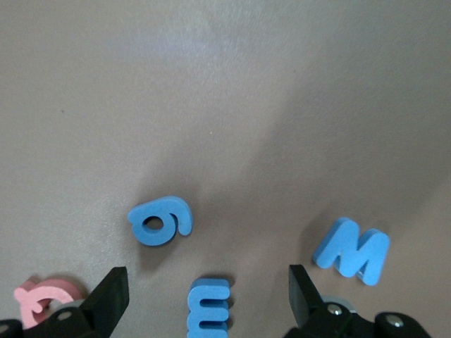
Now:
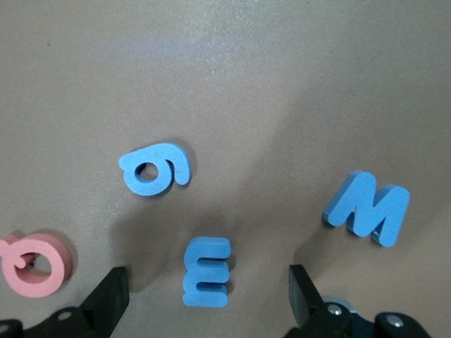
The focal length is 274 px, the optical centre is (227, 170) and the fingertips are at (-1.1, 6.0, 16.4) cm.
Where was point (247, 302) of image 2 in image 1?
[245, 335]
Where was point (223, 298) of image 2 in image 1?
[223, 334]
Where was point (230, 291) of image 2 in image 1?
[230, 327]
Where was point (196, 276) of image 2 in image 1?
[199, 316]
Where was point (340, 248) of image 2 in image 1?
[329, 286]
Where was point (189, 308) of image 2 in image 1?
out of view
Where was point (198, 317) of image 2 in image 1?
out of view
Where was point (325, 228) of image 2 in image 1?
[315, 269]
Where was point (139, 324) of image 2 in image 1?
out of view
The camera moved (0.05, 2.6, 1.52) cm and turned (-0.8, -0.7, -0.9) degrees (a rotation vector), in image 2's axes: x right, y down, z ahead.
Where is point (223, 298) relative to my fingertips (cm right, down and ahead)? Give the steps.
In image 1: (223, 334)
Lens distortion: small
Corrected for the turn = (223, 334) rotated by (0.8, 0.7, 0.9) degrees = (224, 329)
Disparity in y = 329 - 298 = 31 px
Pixels from centre = 329 - 170 = 159 px
Depth = (focal length * move down - pixels from centre * move ahead) / disparity = (274 * 2.6 - 159 * 1.52) / 31 = (712.4 - 241.68) / 31 = 470.72 / 31 = 15.2 cm
Right of the camera = (x - centre x) * depth / focal length = (223 - 227) * 15.2 / 274 = -0.2 cm
Down from the camera = (y - centre y) * depth / focal length = (298 - 170) * 15.2 / 274 = 7.1 cm
From the fingertips = (right, down, depth) - fingertips = (-0.2, 7.1, 15.2) - (-1.1, 6.0, 16.4) = (0.9, 1.1, -1.2) cm
Would closing now pinch that exact spot? maybe
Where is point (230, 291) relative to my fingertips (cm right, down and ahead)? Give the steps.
In image 1: (230, 327)
Lens distortion: small
Corrected for the turn = (230, 327) rotated by (0.8, 0.7, 0.9) degrees = (231, 322)
Disparity in y = 322 - 291 = 31 px
Pixels from centre = 322 - 170 = 152 px
Depth = (focal length * move down - pixels from centre * move ahead) / disparity = (274 * 2.6 - 152 * 1.52) / 31 = (712.4 - 231.04) / 31 = 481.36 / 31 = 15.5 cm
Right of the camera: about 0.2 cm
Down from the camera: about 7.0 cm
From the fingertips = (right, down, depth) - fingertips = (0.2, 7.0, 15.5) - (-1.1, 6.0, 16.4) = (1.3, 1.0, -0.9) cm
Would closing now pinch that exact spot? yes
